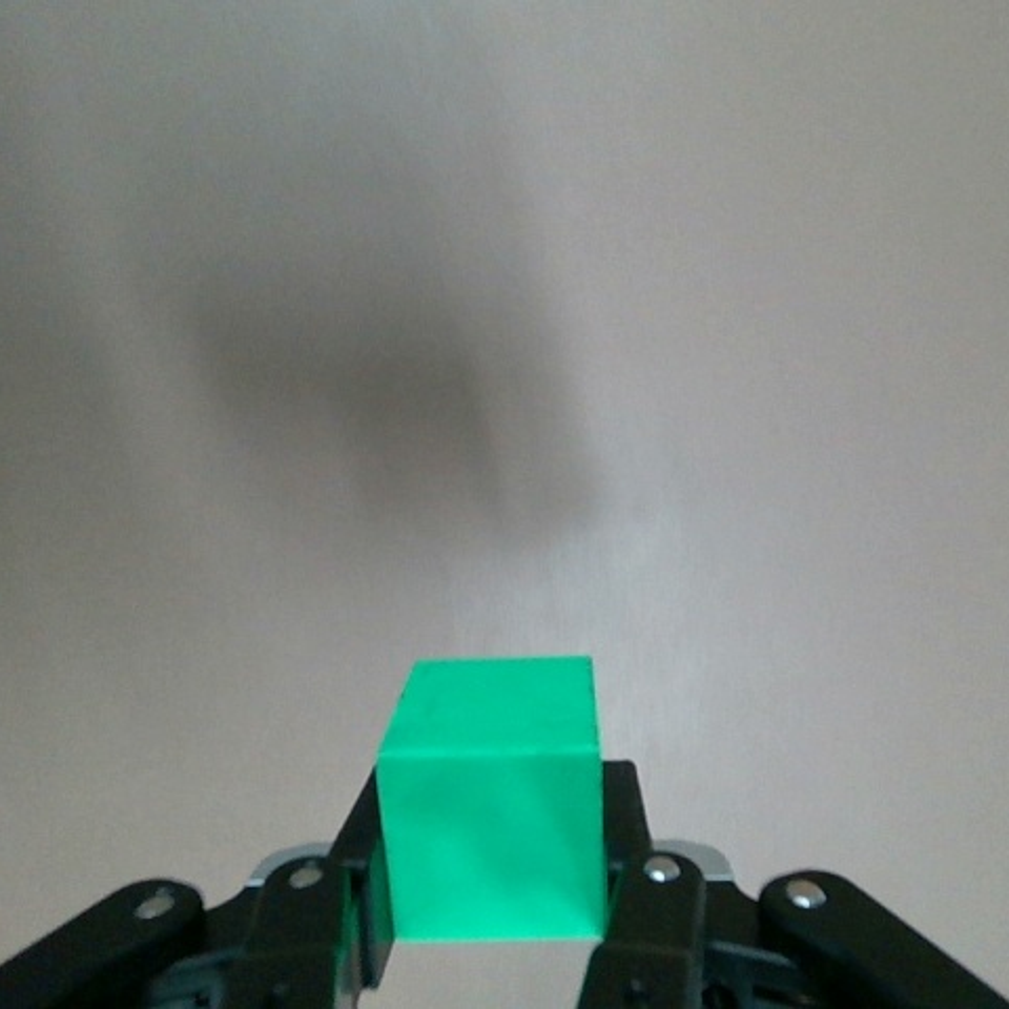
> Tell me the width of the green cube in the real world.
About 34 mm.
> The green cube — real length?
About 48 mm.
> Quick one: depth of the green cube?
About 123 mm.
